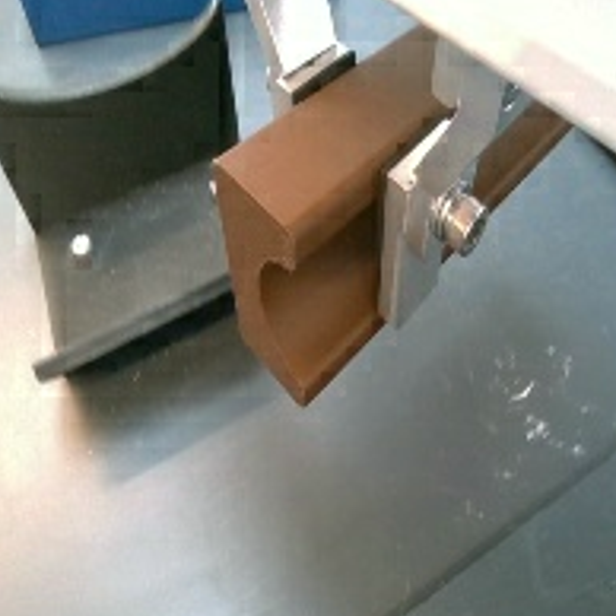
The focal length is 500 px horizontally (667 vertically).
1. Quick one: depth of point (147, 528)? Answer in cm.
approx. 20.3 cm
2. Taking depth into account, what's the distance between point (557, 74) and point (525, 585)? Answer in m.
approx. 0.140 m
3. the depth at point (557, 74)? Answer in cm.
approx. 6.8 cm
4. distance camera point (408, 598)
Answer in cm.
approx. 18.5 cm
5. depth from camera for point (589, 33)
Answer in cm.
approx. 6.4 cm
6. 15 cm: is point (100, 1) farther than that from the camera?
yes
